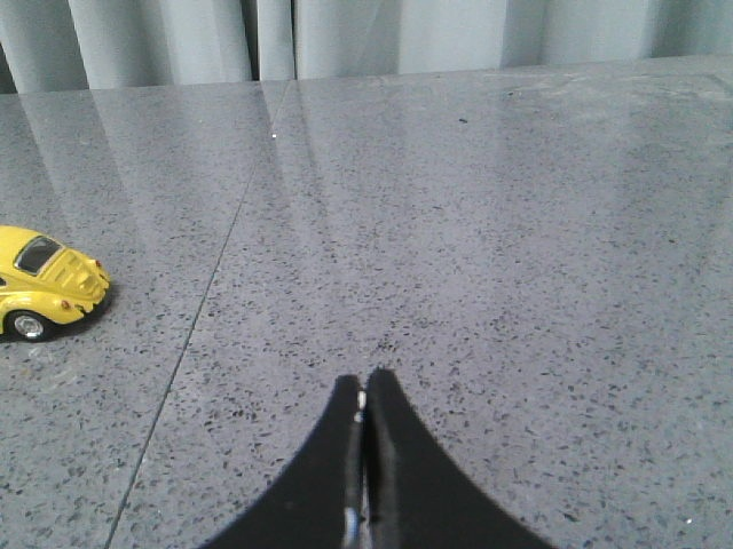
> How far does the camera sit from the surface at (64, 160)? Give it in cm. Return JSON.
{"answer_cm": 45.0}
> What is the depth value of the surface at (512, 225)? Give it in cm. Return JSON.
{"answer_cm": 31.9}
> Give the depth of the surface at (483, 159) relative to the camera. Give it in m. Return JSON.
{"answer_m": 0.411}
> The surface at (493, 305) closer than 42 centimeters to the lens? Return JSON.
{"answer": true}
